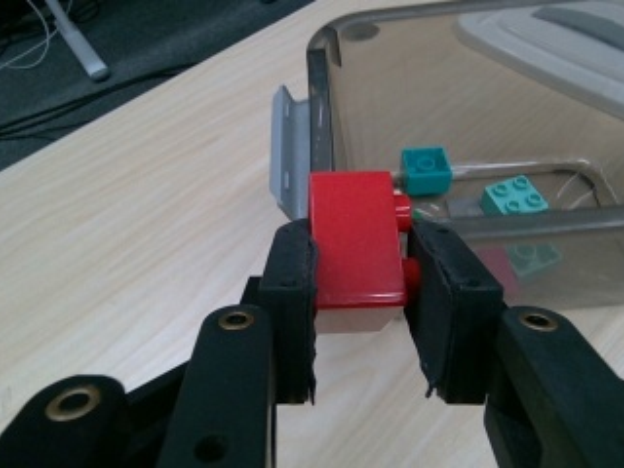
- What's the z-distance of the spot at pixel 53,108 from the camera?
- Depth: 148.7 centimetres.
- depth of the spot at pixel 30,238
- Depth: 35.2 centimetres.
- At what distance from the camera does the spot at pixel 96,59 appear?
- Roughly 156.0 centimetres from the viewpoint.
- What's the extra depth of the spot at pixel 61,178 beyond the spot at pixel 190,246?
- That's about 6.0 centimetres.
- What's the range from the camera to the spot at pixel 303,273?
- Roughly 8.2 centimetres from the viewpoint.
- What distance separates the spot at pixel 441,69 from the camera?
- 27.4 centimetres, roughly.
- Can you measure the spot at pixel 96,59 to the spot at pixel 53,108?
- approx 24.0 centimetres
